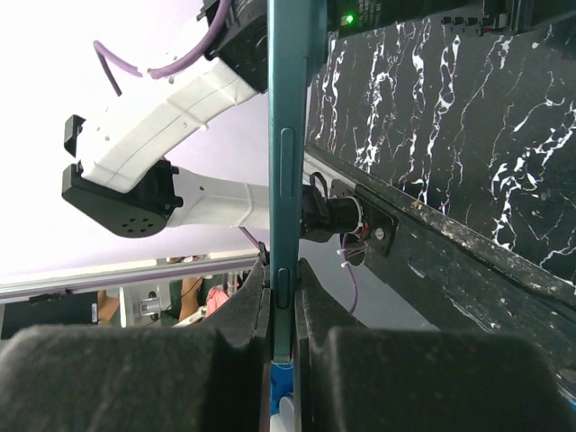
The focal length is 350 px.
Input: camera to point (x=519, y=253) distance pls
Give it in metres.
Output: Point (x=519, y=253) sits about 0.359 metres away.
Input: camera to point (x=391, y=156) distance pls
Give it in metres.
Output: Point (x=391, y=156) sits about 0.536 metres away.
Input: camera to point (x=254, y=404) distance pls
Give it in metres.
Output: Point (x=254, y=404) sits about 0.067 metres away.
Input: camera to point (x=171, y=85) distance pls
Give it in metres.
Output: Point (x=171, y=85) sits about 0.282 metres away.
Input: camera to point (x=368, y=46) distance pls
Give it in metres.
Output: Point (x=368, y=46) sits about 0.564 metres away.
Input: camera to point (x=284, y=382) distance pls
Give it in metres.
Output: Point (x=284, y=382) sits about 2.244 metres away.
